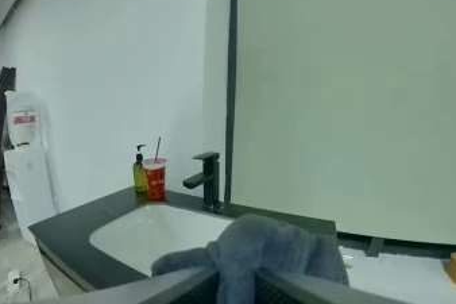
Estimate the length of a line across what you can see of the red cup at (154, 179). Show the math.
Actual size ≈ 14.5 cm
Edge pixels: (154, 158), (154, 199)
Size in the image = 199 - 158 = 41 px
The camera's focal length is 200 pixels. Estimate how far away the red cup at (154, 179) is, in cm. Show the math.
Distance = focal length × actual size / size in the image = 200 × 14.5 / 41 = 70.7 cm
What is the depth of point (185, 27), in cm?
69.2
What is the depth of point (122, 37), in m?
0.801
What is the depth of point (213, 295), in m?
0.099
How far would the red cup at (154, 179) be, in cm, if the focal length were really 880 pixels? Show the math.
Distance = focal length × actual size / size in the image = 880 × 14.5 / 41 = 311.2 cm
